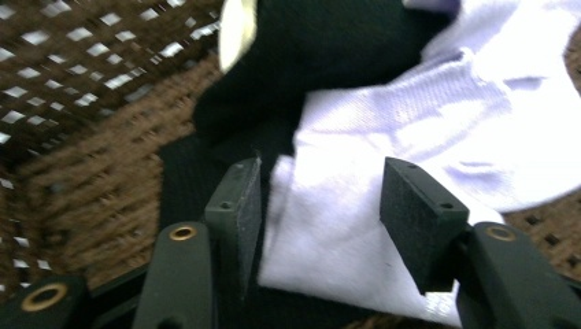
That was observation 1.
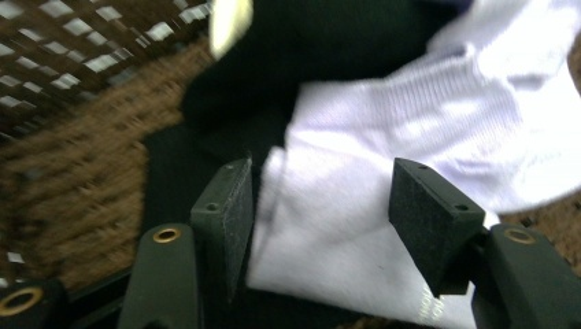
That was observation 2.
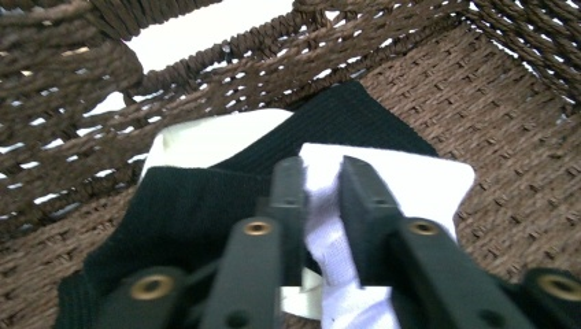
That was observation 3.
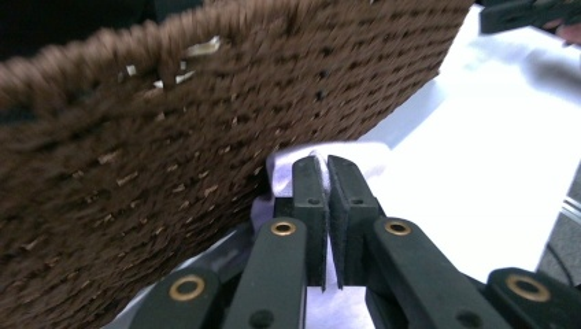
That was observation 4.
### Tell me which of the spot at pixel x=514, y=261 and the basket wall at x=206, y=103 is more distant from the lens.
spot at pixel x=514, y=261

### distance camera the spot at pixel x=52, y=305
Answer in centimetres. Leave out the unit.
9.9

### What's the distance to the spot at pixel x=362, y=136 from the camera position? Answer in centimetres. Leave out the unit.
22.4

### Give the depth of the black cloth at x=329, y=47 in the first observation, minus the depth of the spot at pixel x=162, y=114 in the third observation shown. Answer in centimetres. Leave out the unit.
-5.2

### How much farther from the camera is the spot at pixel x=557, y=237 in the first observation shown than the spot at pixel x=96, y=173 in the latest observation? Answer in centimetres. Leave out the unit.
5.1

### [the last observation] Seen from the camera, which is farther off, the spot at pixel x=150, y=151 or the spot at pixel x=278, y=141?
spot at pixel x=278, y=141

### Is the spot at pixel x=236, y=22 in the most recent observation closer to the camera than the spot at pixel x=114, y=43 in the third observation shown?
Yes.

